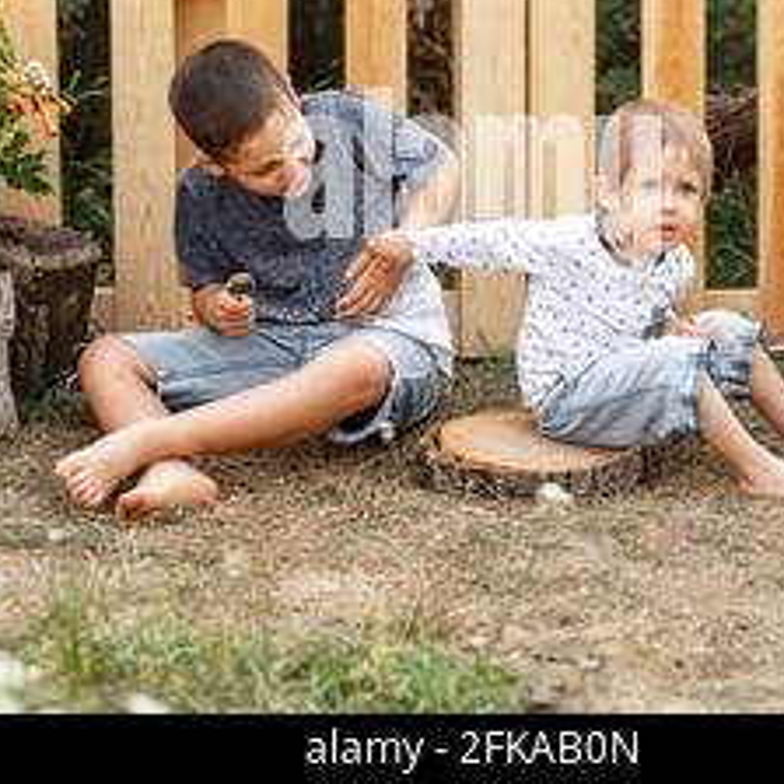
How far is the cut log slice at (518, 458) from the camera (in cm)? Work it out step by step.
Edges: (418, 453), (642, 453)
Physical size: about 37.6 cm
Size in pixels = 642 - 418 = 224 px
Focal length: about 2600 px
Depth = focal length * physical size / size in pixels = 2600 * 37.6 / 224 = 436.4 cm
